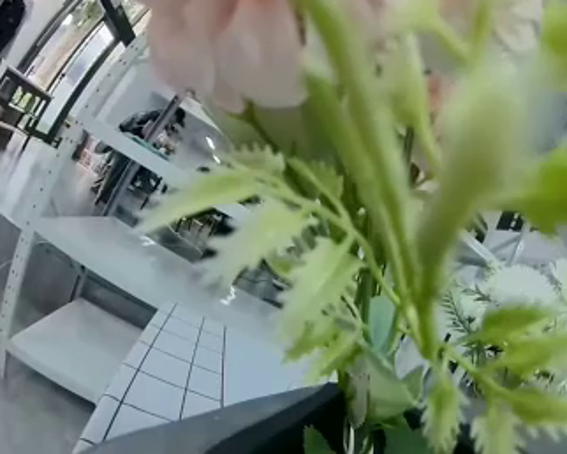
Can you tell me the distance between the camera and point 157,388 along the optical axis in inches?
12.09

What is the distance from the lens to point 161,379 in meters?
0.327

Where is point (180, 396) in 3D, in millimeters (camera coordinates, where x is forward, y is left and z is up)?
(310, 144, -213)

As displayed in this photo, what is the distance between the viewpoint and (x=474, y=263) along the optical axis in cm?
130.0

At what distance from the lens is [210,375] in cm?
38.9

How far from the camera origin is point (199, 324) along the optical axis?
0.553 metres

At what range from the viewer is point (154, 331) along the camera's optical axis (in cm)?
44.1

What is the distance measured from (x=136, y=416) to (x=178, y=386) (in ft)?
0.289

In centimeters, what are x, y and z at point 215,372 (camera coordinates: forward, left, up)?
(40.5, 11.9, -23.1)

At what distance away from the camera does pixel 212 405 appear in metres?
0.321

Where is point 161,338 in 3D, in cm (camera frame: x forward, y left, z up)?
(42.9, 21.3, -18.1)

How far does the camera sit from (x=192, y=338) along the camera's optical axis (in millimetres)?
479

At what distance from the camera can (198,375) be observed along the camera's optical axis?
1.229ft
